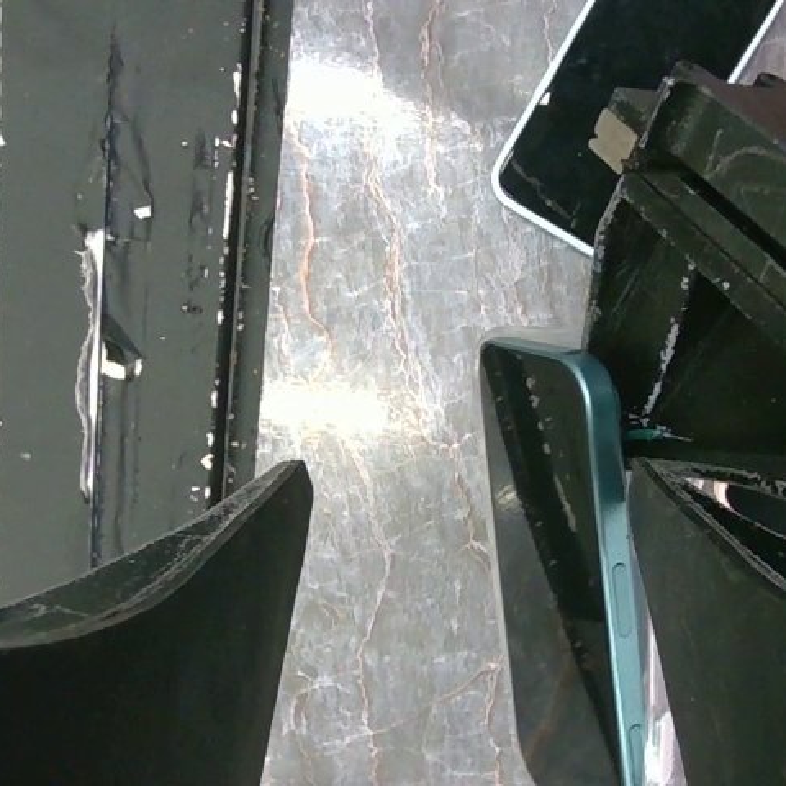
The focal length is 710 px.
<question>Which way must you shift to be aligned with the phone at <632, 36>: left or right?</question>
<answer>right</answer>
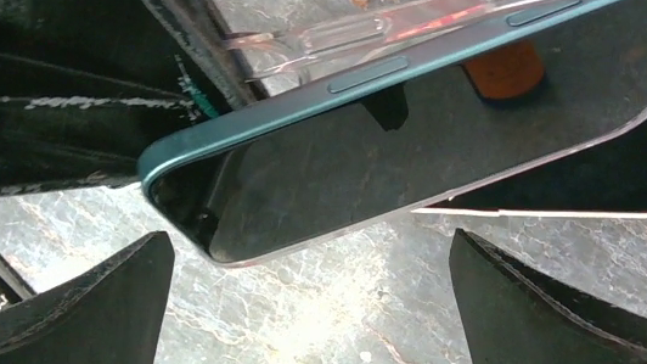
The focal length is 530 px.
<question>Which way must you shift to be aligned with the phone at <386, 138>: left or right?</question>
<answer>right</answer>
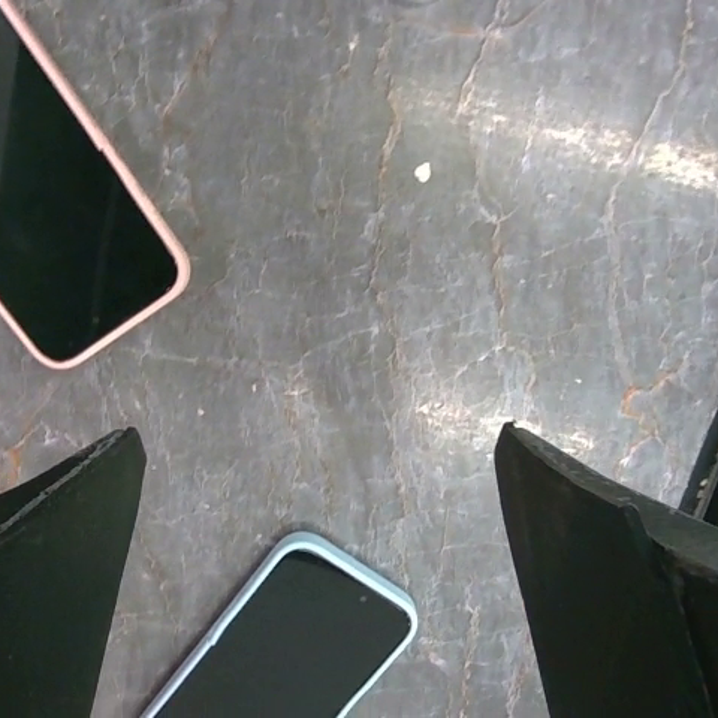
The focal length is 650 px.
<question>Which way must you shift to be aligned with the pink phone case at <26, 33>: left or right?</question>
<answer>left</answer>
